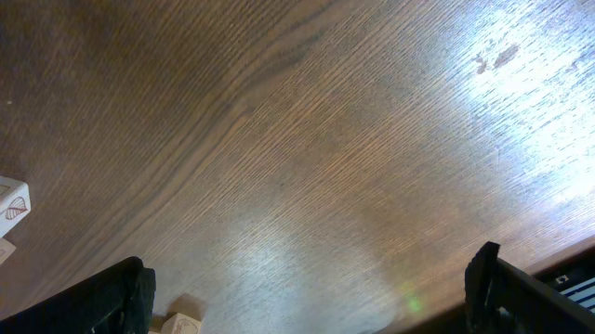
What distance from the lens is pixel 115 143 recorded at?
20.5cm

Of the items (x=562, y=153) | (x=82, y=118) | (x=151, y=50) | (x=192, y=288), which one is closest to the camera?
(x=151, y=50)

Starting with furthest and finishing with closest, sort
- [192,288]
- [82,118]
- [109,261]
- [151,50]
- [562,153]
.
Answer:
[192,288] → [109,261] → [562,153] → [82,118] → [151,50]

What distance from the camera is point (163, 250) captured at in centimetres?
26.4

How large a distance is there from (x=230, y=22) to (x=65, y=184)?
0.173 m

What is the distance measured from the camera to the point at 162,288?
0.293 m

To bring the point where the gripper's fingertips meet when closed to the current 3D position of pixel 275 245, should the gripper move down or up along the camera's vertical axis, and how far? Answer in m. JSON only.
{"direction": "down", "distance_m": 0.034}

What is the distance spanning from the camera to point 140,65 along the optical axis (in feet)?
0.584

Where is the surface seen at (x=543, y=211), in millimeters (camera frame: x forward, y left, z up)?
(249, -208, -38)

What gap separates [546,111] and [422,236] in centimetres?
12.9

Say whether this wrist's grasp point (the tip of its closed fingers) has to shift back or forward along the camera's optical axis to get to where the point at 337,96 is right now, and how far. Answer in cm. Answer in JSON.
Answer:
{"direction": "forward", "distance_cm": 9.6}

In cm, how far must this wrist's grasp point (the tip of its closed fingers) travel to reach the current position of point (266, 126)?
12.4

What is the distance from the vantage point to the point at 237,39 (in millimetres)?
172

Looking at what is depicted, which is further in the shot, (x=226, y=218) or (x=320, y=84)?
(x=226, y=218)

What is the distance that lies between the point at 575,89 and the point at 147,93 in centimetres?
27.3

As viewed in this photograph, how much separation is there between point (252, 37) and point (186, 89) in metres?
0.052

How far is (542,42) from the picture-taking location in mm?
176

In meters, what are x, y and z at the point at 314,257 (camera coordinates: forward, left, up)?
(0.273, -0.018, -0.083)

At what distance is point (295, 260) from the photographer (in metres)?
0.274

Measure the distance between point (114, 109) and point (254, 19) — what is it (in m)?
0.106

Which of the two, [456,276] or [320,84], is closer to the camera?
[320,84]

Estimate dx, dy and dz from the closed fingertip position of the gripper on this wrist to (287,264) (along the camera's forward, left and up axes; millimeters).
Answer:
(182, 6, -56)

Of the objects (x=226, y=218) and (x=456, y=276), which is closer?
(x=226, y=218)

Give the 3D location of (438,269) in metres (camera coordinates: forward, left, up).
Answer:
(0.287, -0.137, -0.099)

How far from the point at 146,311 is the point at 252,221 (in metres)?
0.158

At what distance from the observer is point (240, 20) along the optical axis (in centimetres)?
16.7

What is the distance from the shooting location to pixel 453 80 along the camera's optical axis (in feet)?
0.613
